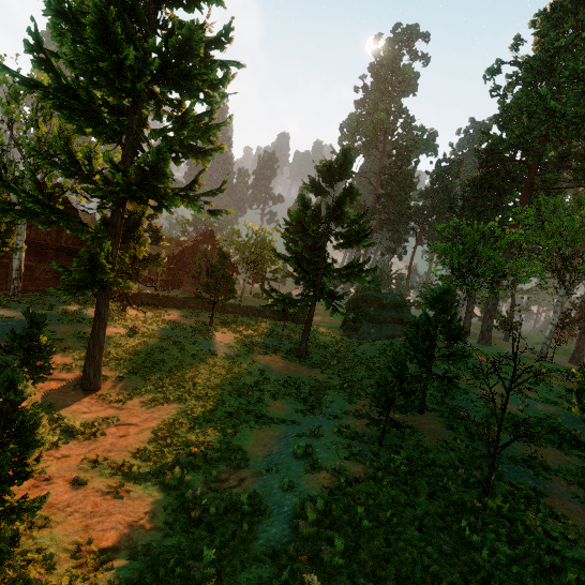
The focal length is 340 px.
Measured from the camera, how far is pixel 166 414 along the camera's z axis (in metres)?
14.4

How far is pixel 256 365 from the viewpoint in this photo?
21.2m

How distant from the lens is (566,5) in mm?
33933

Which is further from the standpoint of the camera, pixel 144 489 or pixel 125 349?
pixel 125 349

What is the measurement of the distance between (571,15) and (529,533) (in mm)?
44993

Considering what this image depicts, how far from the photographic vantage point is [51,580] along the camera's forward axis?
6.31 metres

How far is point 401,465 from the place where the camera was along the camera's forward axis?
11464mm

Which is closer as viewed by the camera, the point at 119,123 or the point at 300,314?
the point at 119,123

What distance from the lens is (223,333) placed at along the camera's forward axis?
25375 millimetres

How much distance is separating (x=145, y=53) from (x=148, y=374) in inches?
544

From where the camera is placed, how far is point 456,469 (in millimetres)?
11515

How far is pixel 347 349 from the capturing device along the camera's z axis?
88.8 ft

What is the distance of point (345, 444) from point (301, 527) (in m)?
4.70

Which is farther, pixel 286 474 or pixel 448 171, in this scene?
pixel 448 171

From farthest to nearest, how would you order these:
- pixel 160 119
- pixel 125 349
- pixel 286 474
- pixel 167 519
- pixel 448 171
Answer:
1. pixel 448 171
2. pixel 125 349
3. pixel 160 119
4. pixel 286 474
5. pixel 167 519

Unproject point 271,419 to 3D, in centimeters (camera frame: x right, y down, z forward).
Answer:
(-95, 581, 1555)

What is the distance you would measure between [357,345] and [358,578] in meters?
22.9

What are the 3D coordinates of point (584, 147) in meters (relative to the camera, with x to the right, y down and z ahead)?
(30.96, -15.34, 36.60)

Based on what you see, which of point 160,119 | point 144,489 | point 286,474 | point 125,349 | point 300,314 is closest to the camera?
point 144,489

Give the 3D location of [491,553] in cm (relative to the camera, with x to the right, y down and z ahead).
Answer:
(478, 627, 813)

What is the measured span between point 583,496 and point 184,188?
1771 cm

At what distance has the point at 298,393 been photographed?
61.2ft

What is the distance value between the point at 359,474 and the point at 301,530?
3450 mm
